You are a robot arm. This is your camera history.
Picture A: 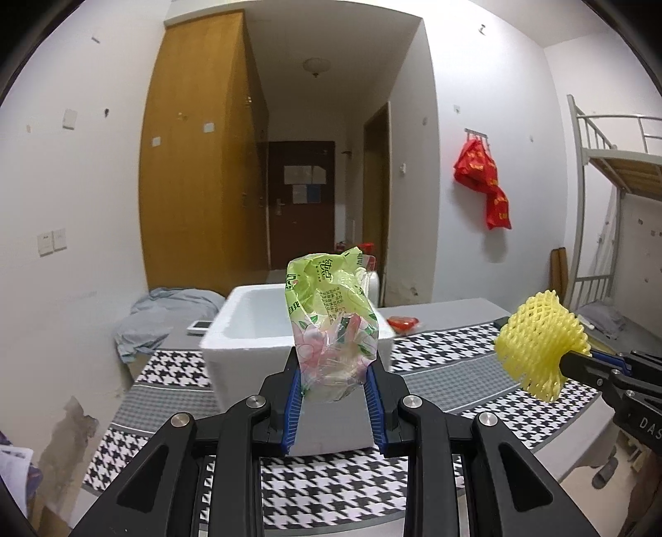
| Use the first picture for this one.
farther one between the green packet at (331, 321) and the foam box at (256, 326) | The foam box |
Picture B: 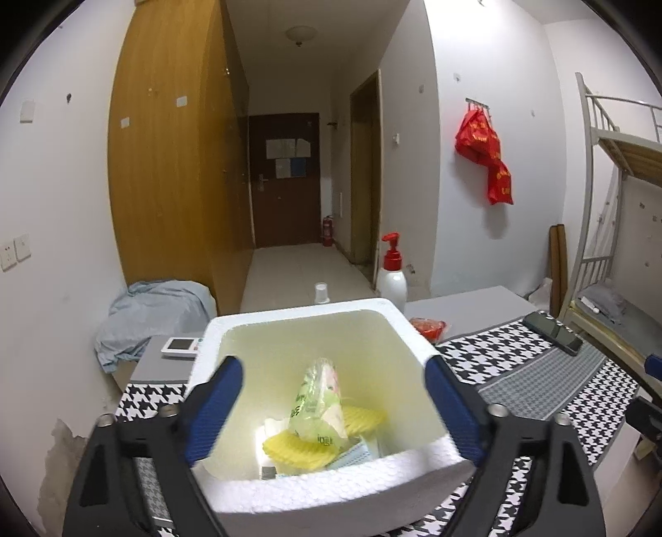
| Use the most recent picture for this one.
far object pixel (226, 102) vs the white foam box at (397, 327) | Pixel (226, 102) |
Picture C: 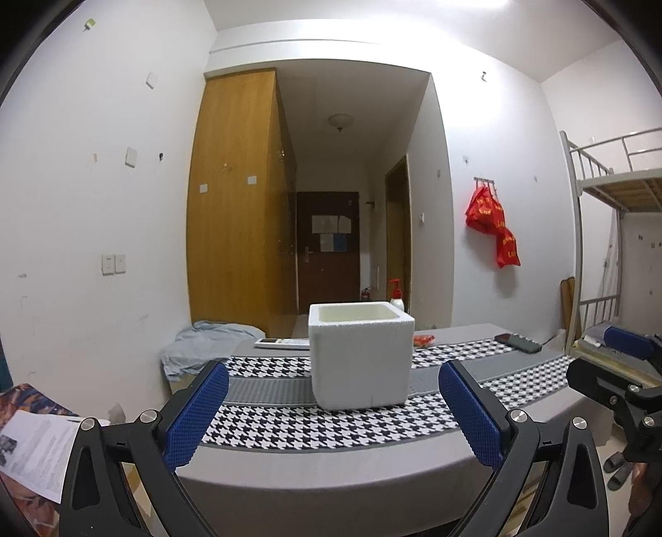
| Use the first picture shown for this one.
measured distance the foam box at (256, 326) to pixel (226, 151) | 138.4 cm |
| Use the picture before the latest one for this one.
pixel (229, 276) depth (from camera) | 175.1 cm |
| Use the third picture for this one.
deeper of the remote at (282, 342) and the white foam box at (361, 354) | The remote |
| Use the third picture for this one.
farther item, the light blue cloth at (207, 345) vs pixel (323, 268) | Pixel (323, 268) |
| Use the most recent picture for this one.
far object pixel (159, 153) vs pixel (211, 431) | Pixel (159, 153) |
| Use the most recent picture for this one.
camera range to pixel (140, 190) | 97.6 cm |
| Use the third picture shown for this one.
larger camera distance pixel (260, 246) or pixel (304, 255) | Pixel (304, 255) |
